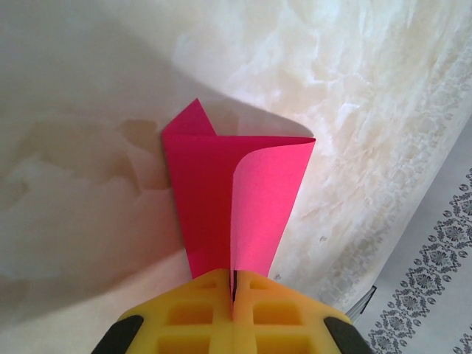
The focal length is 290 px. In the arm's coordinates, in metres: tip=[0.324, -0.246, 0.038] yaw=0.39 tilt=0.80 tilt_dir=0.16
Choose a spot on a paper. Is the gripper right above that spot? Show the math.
Paper: pixel (248, 197)
Where the gripper would land: (206, 261)
Gap right in the image ≈ 0.024 m
Gap up in the image ≈ 0.014 m
Image right, in the arm's axes = (cos(yaw), sin(yaw)) = (cos(0.39), sin(0.39)) = (0.925, 0.380)
Image up, in the arm's axes = (-sin(yaw), cos(yaw)) = (-0.380, 0.925)
Move = gap right · image right + gap up · image up = 0.024 · (0.925, 0.380) + 0.014 · (-0.380, 0.925) = (0.017, 0.022) m
New position = tip + move = (0.324, -0.246) + (0.017, 0.022) = (0.341, -0.224) m
Distance to move = √(0.017² + 0.022²) = 0.028 m
Lined up (within 0.02 m)? 0.028 ≥ 0.02, so no
